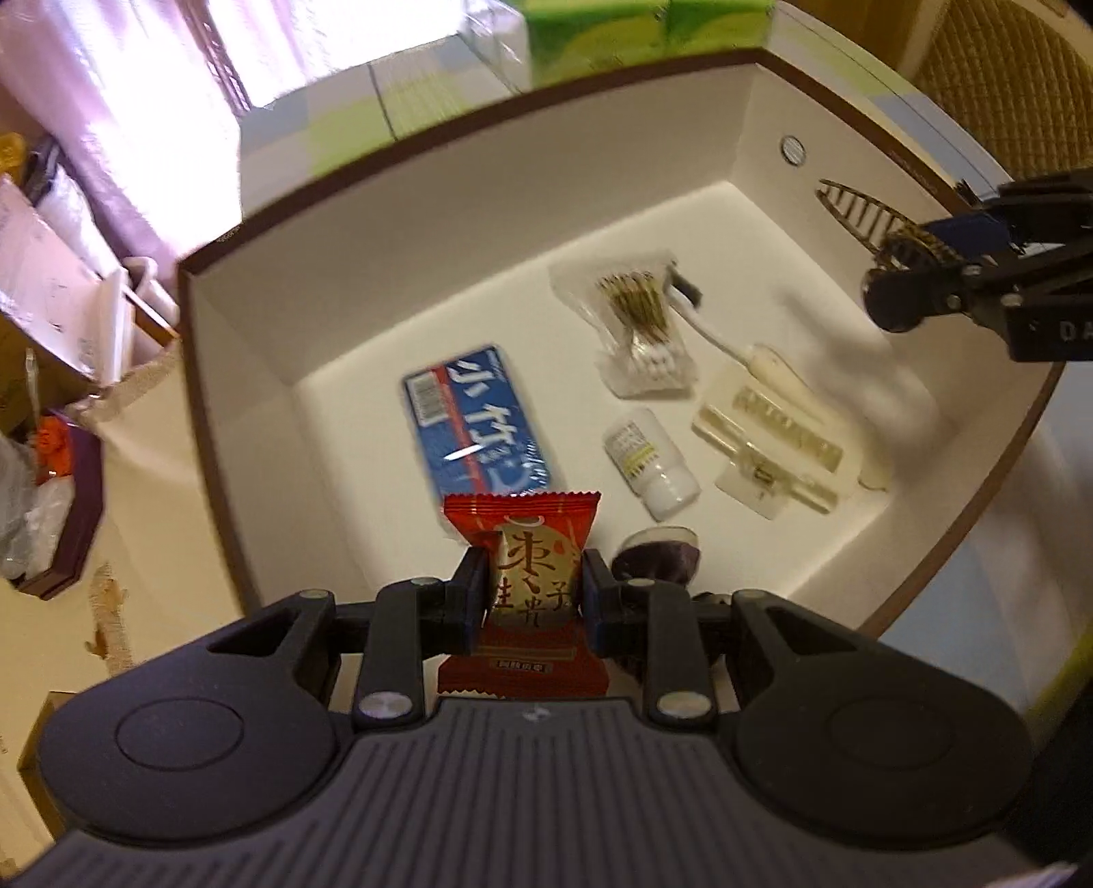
Q: If this photo were flipped horizontally, left to right, would the blue pack be on the right or left side of the small white bottle at x=652, y=465?
A: right
Q: Suppose someone insists the red snack packet at x=522, y=546 is not farther from the camera than the blue pack. Are they wrong or right?
A: right
Q: If this photo were rotated a full 360 degrees, would the blue pack end up to the left or right of the small white bottle at x=652, y=465?
A: left
Q: Which of the red snack packet at x=522, y=546 or the blue pack could a straight wire from the camera reach using the shorter length?
A: the red snack packet
